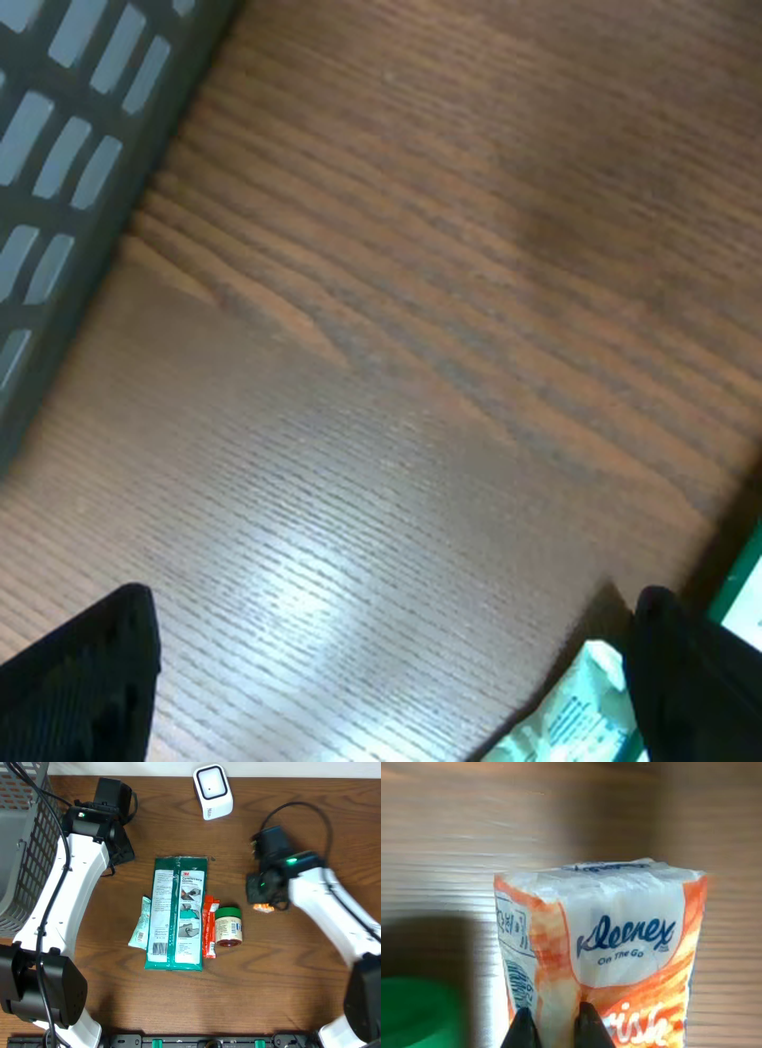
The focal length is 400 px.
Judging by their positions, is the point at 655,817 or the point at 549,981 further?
the point at 655,817

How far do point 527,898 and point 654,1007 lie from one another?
0.141ft

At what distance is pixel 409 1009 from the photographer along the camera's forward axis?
6.17 inches

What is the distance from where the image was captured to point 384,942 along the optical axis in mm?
180

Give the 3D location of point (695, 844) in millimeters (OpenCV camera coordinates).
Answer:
(52, -26, 168)

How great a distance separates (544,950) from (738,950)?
0.13 m

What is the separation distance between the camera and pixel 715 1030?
190 millimetres

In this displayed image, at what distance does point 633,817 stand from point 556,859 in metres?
0.04

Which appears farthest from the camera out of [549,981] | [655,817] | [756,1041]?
[756,1041]

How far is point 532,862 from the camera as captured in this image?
171mm

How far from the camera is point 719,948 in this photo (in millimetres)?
180

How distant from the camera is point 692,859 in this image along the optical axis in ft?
0.56

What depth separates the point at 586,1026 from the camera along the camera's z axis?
0.08m

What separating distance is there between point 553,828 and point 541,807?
1.0 cm

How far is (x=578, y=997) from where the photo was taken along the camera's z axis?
8.7 cm

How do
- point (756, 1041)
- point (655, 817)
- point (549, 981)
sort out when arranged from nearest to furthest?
point (549, 981)
point (655, 817)
point (756, 1041)

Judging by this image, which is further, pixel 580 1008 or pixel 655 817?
pixel 655 817

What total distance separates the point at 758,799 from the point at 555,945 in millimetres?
125

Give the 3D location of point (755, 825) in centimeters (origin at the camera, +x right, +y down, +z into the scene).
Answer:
(7.6, -3.3, 16.6)

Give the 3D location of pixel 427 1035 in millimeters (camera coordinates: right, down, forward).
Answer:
(-54, 49, 145)

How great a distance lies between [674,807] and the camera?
164 millimetres
